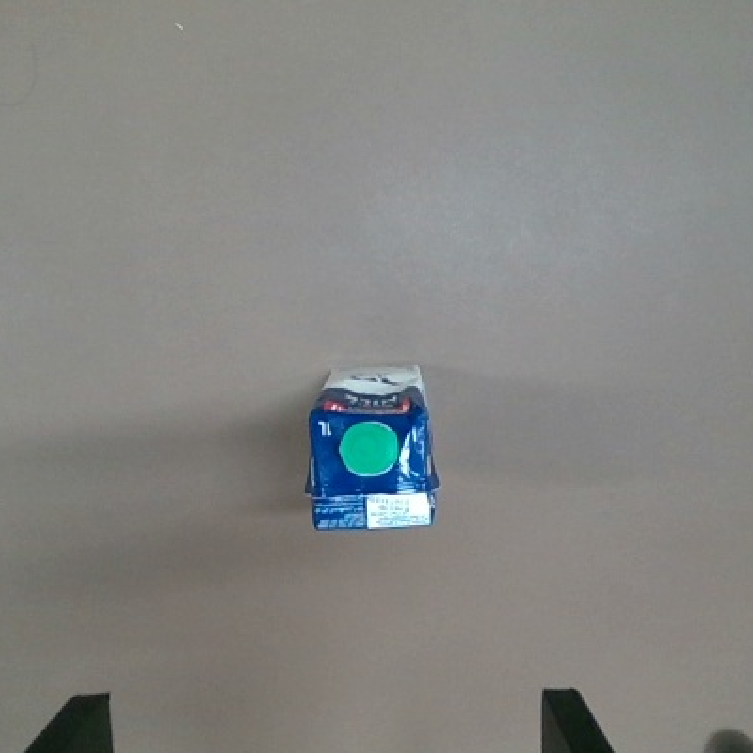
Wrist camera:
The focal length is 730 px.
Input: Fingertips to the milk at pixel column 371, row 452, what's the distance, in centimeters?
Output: 26.8
